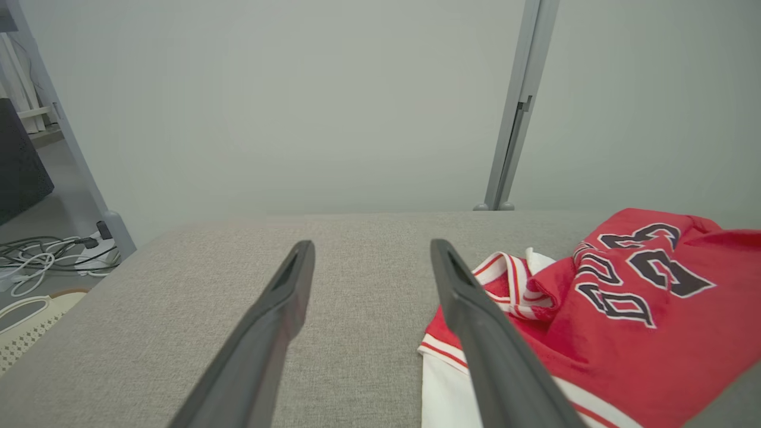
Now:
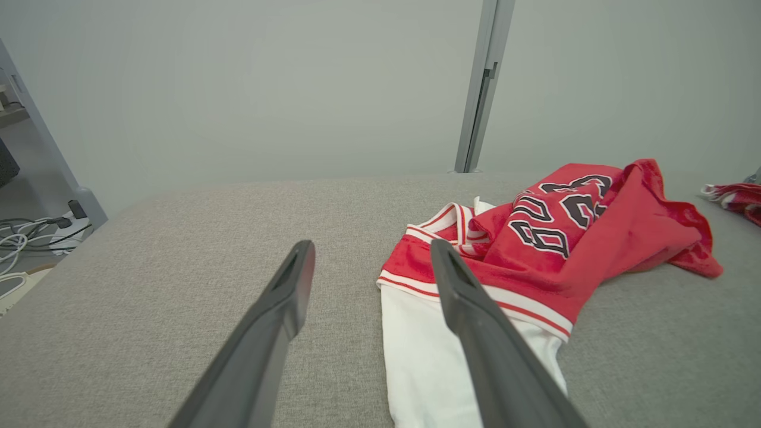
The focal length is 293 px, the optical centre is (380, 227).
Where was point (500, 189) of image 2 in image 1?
[546, 233]
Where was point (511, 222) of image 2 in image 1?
[578, 285]
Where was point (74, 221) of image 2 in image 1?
[100, 242]
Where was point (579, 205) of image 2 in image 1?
[651, 262]
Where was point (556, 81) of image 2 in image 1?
[593, 114]
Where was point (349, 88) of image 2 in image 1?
[380, 121]
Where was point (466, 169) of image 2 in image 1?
[496, 202]
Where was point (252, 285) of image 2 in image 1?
hidden
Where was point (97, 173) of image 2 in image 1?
[127, 198]
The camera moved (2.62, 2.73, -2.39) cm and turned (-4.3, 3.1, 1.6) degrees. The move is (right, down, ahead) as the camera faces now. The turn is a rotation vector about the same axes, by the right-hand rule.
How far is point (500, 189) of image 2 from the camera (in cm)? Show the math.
Same point in image 1: (546, 233)
Lens distortion: small
With the camera's turn undone = (546, 233) rotated by (4.3, -3.1, -1.6) degrees = (526, 207)
Parallax in x = 526 − 500 = 26 px
Pixels from centre = 526 − 380 = 146 px
Depth = (focal length × move right − pixels from centre × move ahead) / parallax = (293 × 2.62 − 146 × (-2.39)) / 26 = (767.66 − (-348.94)) / 26 = 1116.6 / 26 = 42.9 cm
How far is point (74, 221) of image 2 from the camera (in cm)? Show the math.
Same point in image 1: (100, 242)
Lens distortion: too large to triangulate
Depth ≈ 95.9 cm
